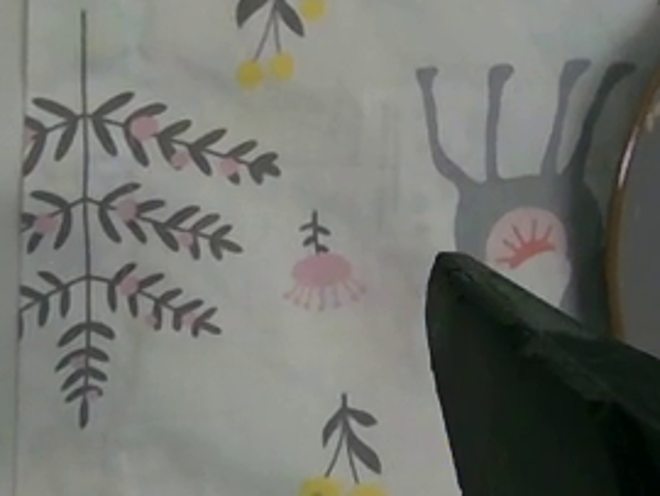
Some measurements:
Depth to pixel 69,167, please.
26.4cm

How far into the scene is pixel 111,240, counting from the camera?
26.9cm

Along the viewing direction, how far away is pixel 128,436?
27.8cm

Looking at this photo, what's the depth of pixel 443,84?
28.7cm

